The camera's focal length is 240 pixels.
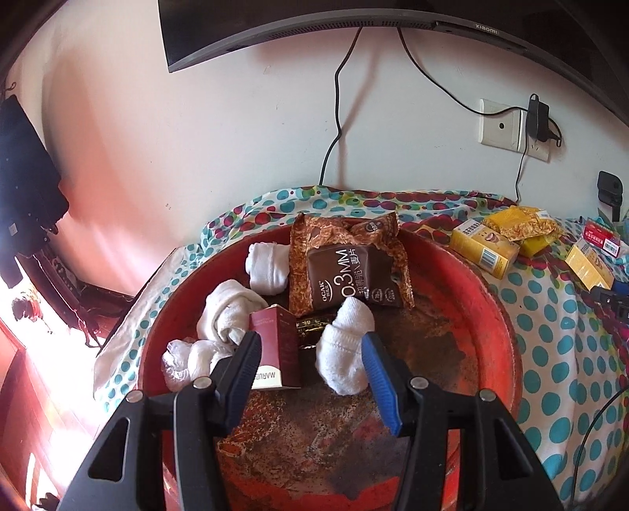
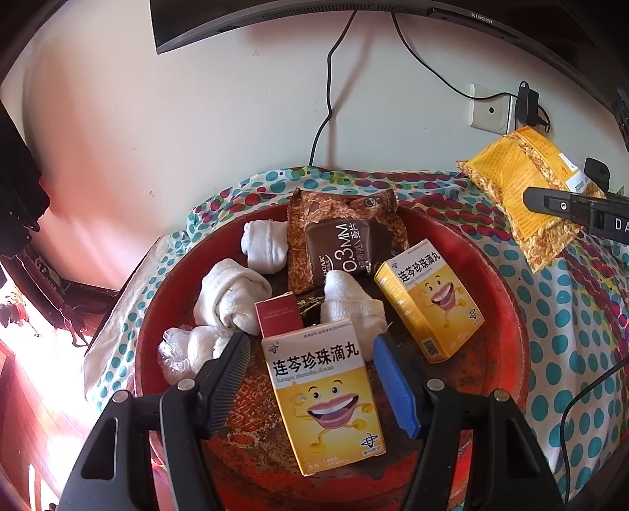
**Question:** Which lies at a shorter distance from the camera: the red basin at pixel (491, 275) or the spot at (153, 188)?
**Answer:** The red basin at pixel (491, 275)

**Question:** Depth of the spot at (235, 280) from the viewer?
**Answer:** 186 millimeters

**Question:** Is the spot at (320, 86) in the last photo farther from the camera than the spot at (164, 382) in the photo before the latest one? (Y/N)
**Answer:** Y

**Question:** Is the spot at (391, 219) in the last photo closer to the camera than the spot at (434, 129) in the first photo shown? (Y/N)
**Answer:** Y

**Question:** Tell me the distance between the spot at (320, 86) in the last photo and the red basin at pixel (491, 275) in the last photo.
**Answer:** 379 millimeters

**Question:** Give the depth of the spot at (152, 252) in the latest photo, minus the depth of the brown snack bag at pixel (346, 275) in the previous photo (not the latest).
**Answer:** 344 millimeters

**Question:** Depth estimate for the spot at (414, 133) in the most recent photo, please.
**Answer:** 350 millimeters

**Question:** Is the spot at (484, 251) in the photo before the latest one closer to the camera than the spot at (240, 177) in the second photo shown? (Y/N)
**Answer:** Y

